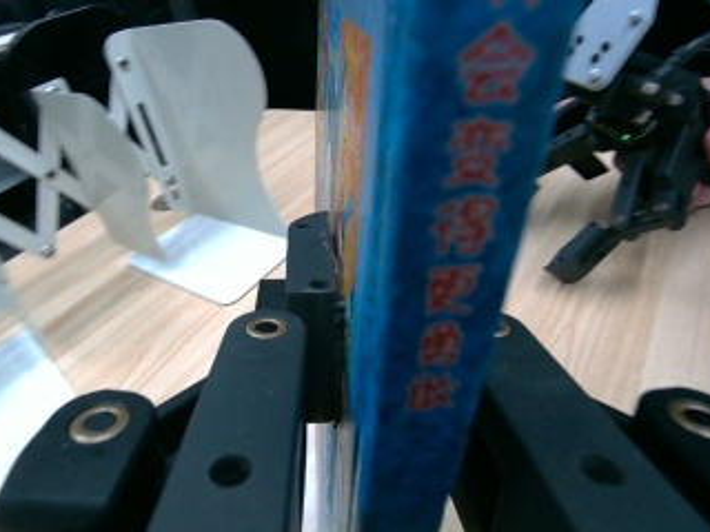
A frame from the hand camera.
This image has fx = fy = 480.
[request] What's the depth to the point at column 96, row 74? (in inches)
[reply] 70.4
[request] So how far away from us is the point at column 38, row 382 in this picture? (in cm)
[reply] 30.2
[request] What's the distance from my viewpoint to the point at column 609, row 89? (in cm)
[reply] 28.4
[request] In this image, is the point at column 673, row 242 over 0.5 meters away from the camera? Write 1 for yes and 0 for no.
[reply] 0
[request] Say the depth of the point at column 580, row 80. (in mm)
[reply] 284
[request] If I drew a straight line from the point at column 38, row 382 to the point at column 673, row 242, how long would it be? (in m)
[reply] 0.434
